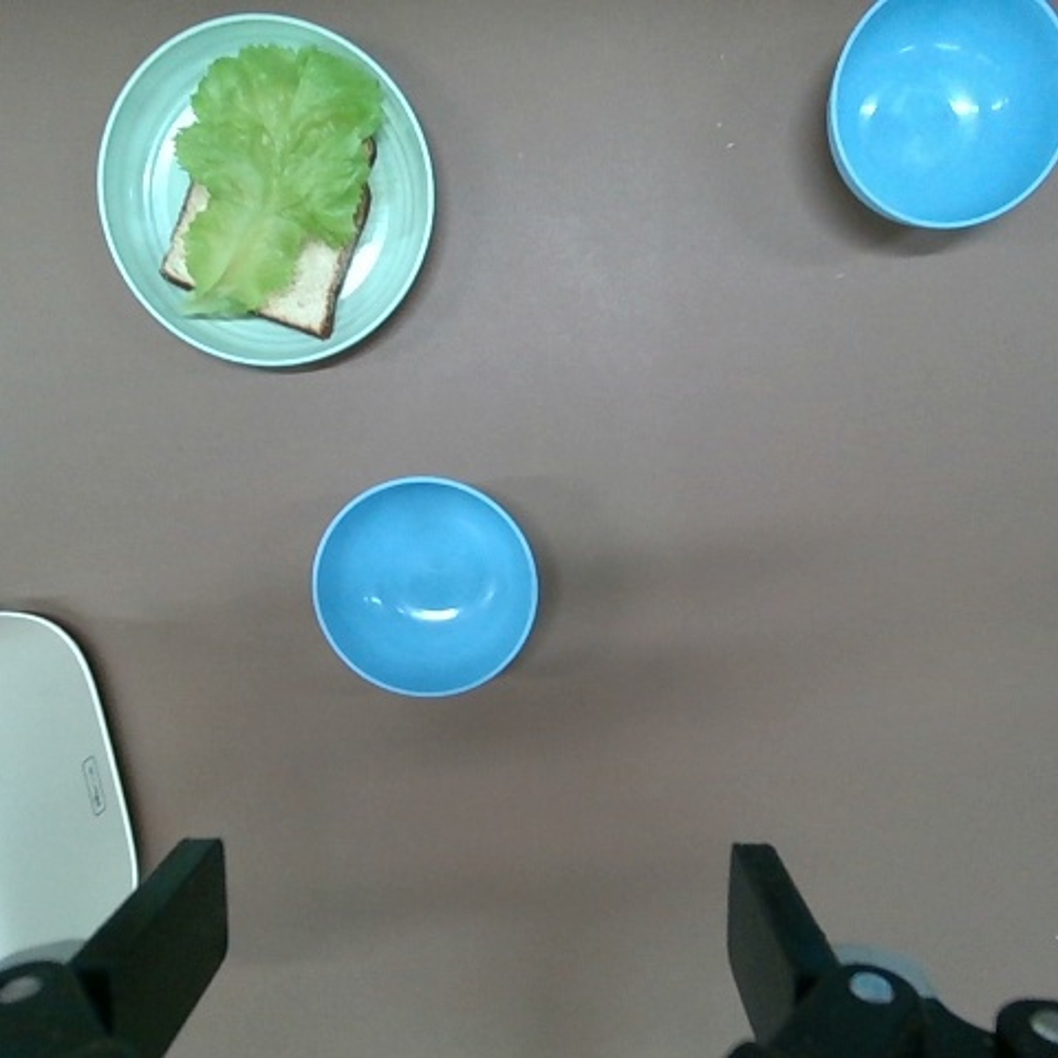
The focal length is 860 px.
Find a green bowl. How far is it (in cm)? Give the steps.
Position in the image: (144, 186)
Endpoints: (98, 191), (433, 191)
Apparent size = 433 - 98 = 335 px
Real size ~ 19.9 cm
Distance = focal length * real size / apparent size = 860 * 19.9 / 335 = 51.1 cm
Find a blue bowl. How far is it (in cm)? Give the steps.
Position in the image: (424, 567)
Endpoints: (314, 586), (536, 586)
Apparent size = 536 - 314 = 222 px
Real size ~ 13.5 cm
Distance = focal length * real size / apparent size = 860 * 13.5 / 222 = 52.3 cm
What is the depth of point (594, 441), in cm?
54.8
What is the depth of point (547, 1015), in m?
0.614
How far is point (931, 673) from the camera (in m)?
0.569
